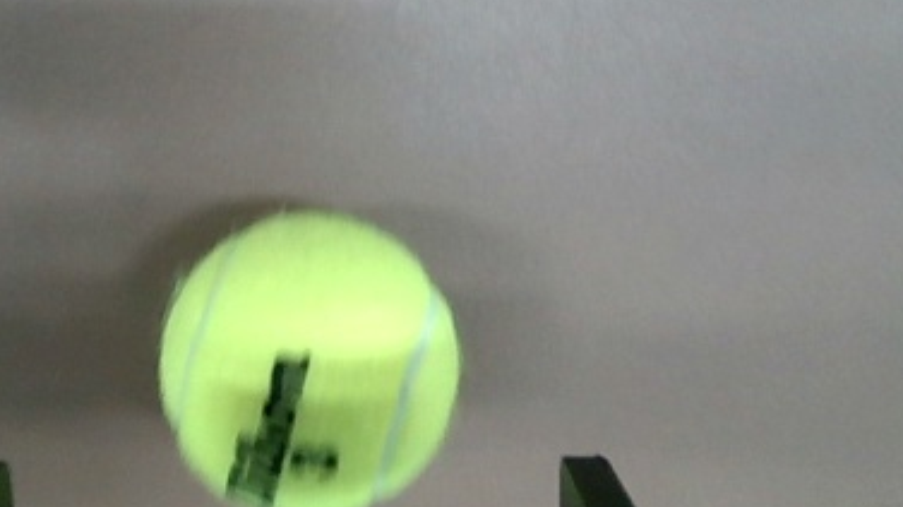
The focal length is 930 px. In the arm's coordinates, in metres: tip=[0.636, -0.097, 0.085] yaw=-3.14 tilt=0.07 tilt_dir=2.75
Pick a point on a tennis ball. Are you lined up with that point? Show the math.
Tennis ball: at (308, 378)
Where the gripper would land: (286, 414)
Offset right in the picture: about 0.005 m
Offset up in the picture: about 0.007 m
Picture right, in the arm's axes = (cos(yaw), sin(yaw)) = (cos(-3.14), sin(-3.14)) = (-1.000, -0.002)
Picture up, in the arm's axes = (-sin(yaw), cos(yaw)) = (0.002, -1.000)
Move = offset right * picture right + offset up * picture up = 0.005 * (-1.000, -0.002) + 0.007 * (0.002, -1.000) = (-0.005, -0.007) m
Target = tip + move = (0.636, -0.097) + (-0.005, -0.007) = (0.631, -0.104) m
Length of the move = sqrt((-0.005)^2 + (-0.007)^2) = 0.009 m
Lined up (within 0.02 m)? 0.009 < 0.02, so yes
